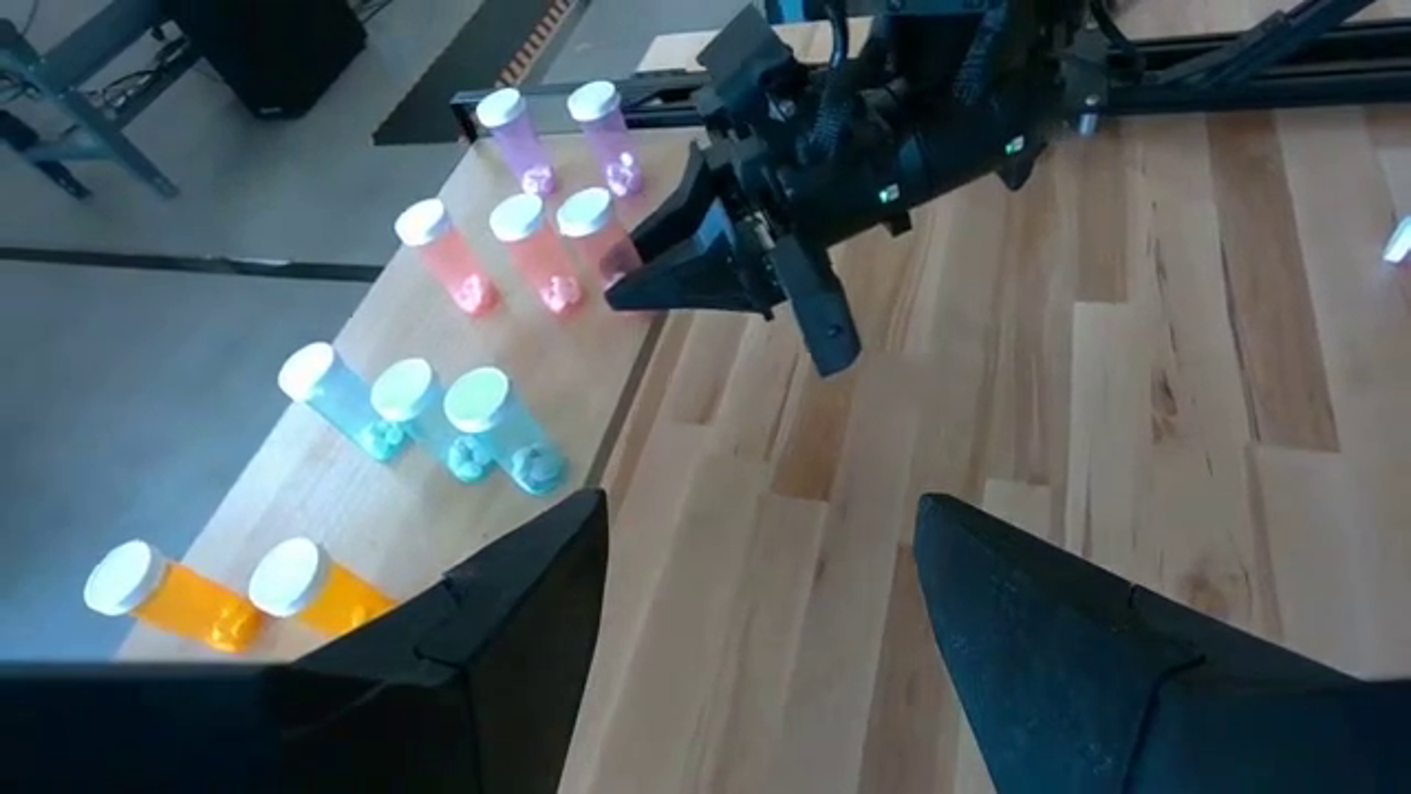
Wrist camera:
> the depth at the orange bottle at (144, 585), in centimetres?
25.9 centimetres
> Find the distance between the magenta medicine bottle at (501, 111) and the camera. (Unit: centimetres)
40.0 centimetres
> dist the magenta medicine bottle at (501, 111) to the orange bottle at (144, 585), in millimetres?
285 millimetres
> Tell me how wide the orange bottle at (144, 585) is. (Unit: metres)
0.024 metres
